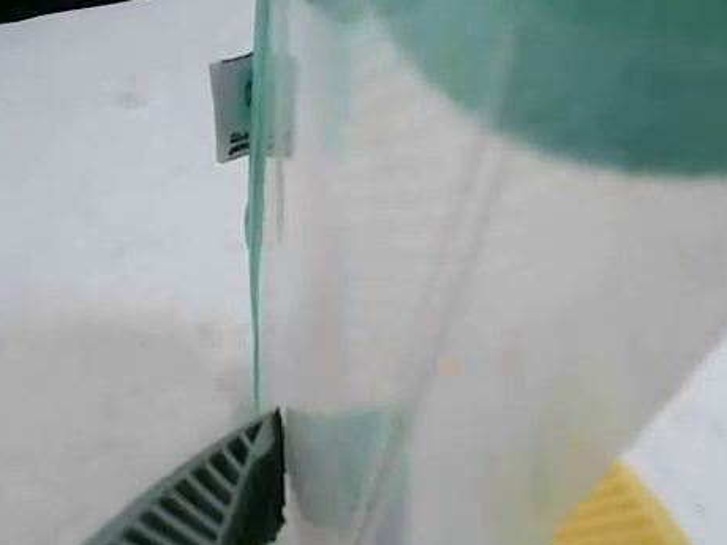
Nearer to camera: point column 51, row 460, or point column 81, row 221? Use a full sentence. In the comparison between point column 51, row 460 and point column 81, row 221, the closer to the camera is point column 51, row 460.
nearer the camera? point column 73, row 18 or point column 89, row 332
Use a full sentence. When point column 73, row 18 and point column 89, row 332 are compared by distance to the camera, the closer is point column 89, row 332.
Measure point column 89, row 332 to point column 180, row 488, straight line. [cm] Use a full sentence. distance from point column 89, row 332 to point column 180, row 488 is roughly 19.3 centimeters
Give me the depth of point column 114, row 435. [cm] Use a full sentence. From where the picture was taken, point column 114, row 435 is about 24.7 centimeters away.
Give me the depth of point column 180, row 488. [cm] Use a full sentence. Judging by eye, point column 180, row 488 is 10.2 centimeters from the camera.
How far does the camera sit from point column 43, row 365? [cm] Use a full sentence. Relative to the camera, point column 43, row 365 sits at a depth of 26.5 centimeters.
Not the pixel distance, the real one: how far is point column 81, row 221 from point column 43, row 365? [cm] Use a full sentence. Taking depth into account, point column 81, row 221 and point column 43, row 365 are 8.0 centimeters apart.
